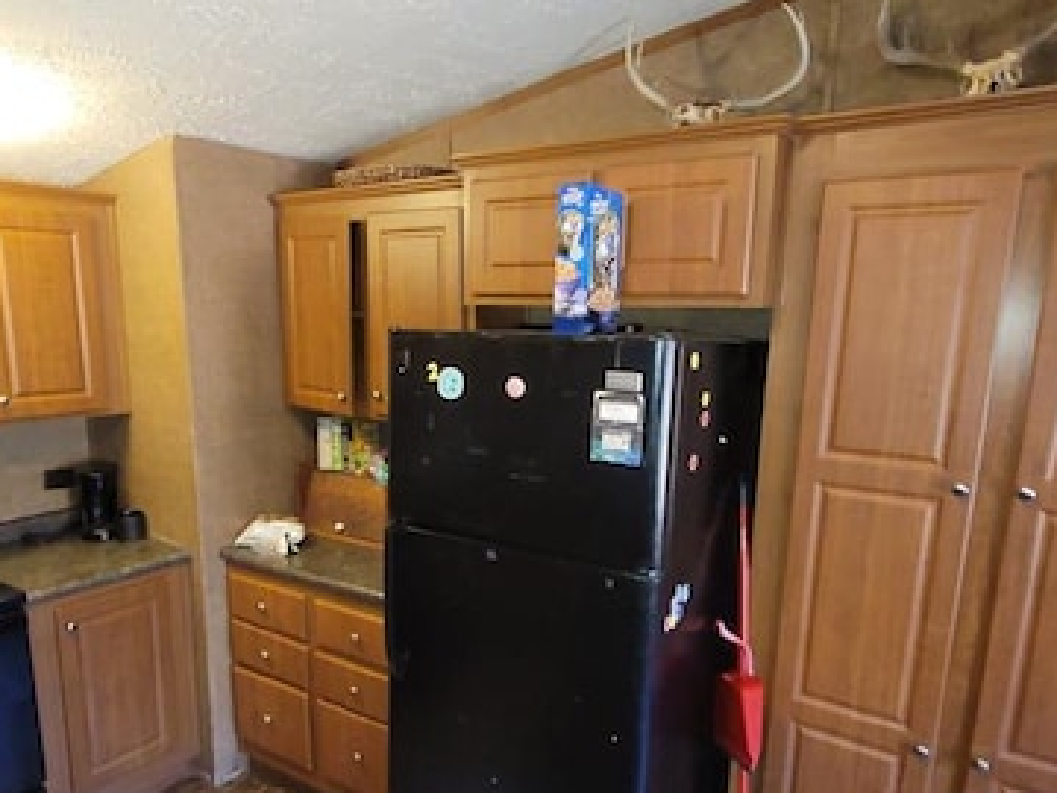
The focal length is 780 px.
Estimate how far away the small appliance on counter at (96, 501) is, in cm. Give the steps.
Edges: (95, 459), (101, 542)
True size ≈ 29.3 cm
Apparent size = √((101 - 95)² + (542 - 459)²) = 83 px
Depth = focal length × true size / apparent size = 780 × 29.3 / 83 = 275.3 cm
